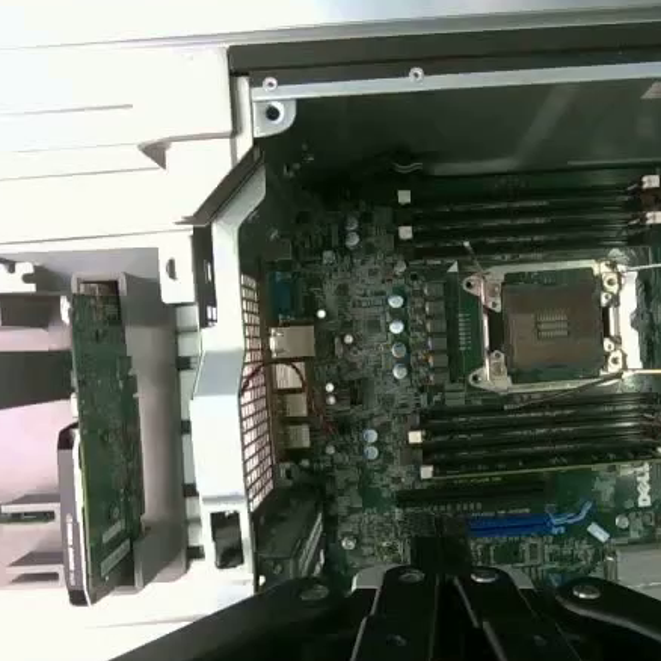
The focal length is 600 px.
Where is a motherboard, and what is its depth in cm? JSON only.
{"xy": [528, 367], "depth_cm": 35.2}
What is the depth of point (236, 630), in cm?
9.0
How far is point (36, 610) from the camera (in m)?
0.37
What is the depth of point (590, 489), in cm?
35.6
